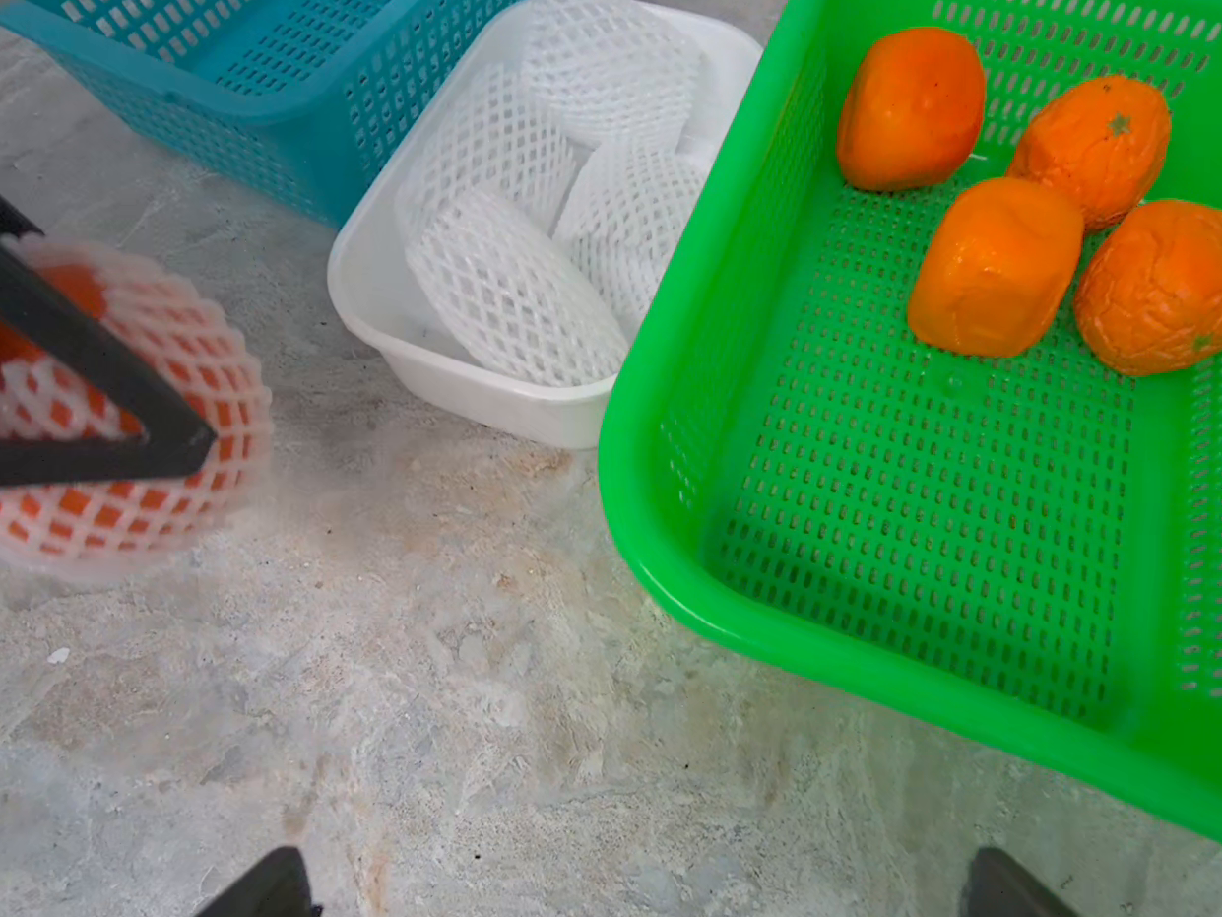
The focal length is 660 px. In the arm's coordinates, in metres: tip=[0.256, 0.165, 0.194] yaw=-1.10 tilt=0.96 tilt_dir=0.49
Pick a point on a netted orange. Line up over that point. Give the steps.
Netted orange: pixel (141, 486)
Going straight down, the gripper lands at: (645, 881)
Offset right in the image: about -0.139 m
Offset up in the image: about 0.089 m
Image right, in the arm's axes = (cos(yaw), sin(yaw)) = (cos(-1.10), sin(-1.10)) = (0.454, -0.891)
Image up, in the arm's axes = (-sin(yaw), cos(yaw)) = (0.891, 0.454)
Move = offset right * image right + offset up * image up = -0.139 * (0.454, -0.891) + 0.089 * (0.891, 0.454) = (0.016, 0.164) m
Goal = tip + move = (0.256, 0.165) + (0.016, 0.164) = (0.272, 0.329) m
Length of the move = sqrt(0.016^2 + 0.164^2) = 0.165 m
Lined up before moving (within 0.02 m)? 0.165 >= 0.02, so no
